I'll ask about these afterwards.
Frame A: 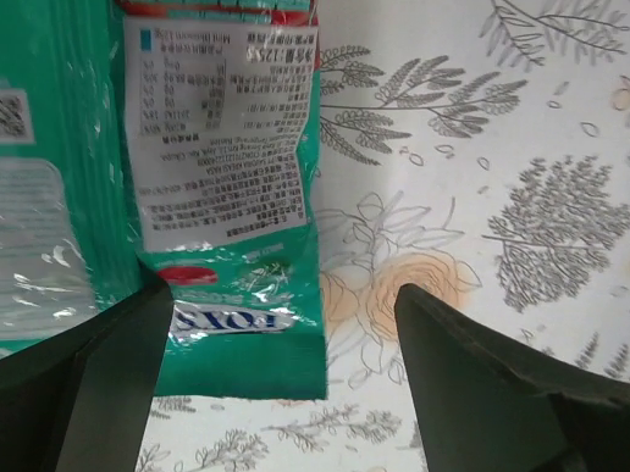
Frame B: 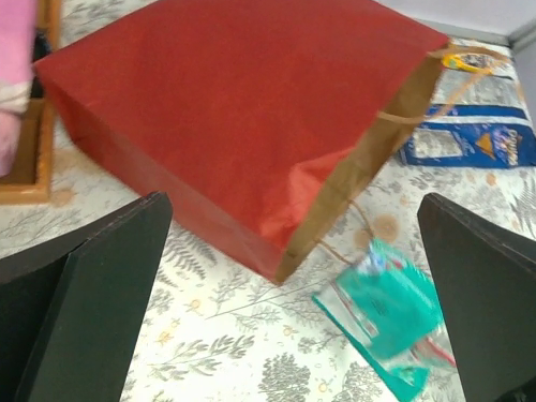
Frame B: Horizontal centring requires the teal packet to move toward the left.
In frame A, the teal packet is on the left.
